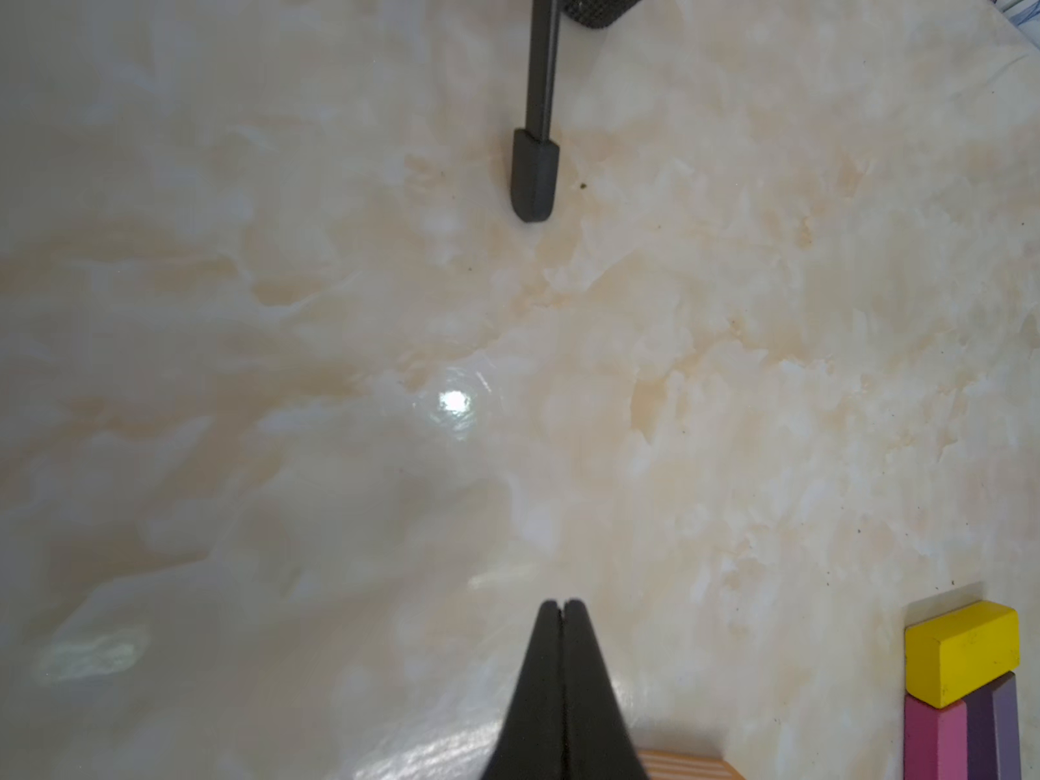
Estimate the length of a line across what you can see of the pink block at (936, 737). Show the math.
Physical span ≈ 2.9 cm
Opposite edges: (904, 737), (966, 737)
Span in pixels = 966 - 904 = 62 px
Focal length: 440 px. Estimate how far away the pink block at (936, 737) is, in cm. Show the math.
Depth = focal length · physical span / span in pixels = 440 · 2.9 / 62 = 20.6 cm
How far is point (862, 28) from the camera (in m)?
0.22
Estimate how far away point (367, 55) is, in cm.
11.3
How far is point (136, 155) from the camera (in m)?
0.09
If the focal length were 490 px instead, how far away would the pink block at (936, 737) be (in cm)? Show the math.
Depth = focal length · physical span / span in pixels = 490 · 2.9 / 62 = 22.9 cm
